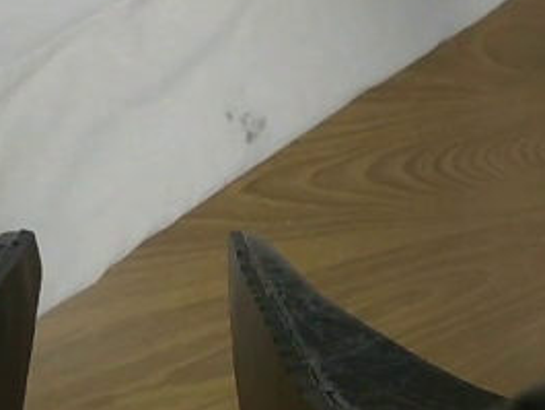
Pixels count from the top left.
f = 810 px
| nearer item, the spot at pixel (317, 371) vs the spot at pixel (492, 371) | the spot at pixel (317, 371) |
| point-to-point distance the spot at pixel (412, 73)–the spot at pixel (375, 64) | 4.6 cm |
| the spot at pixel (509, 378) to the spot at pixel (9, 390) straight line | 50.2 cm |
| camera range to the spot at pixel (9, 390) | 11.4 cm |
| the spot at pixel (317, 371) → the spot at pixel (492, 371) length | 49.3 cm |
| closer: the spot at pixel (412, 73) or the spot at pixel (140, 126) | the spot at pixel (140, 126) |
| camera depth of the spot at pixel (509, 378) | 56.9 cm |
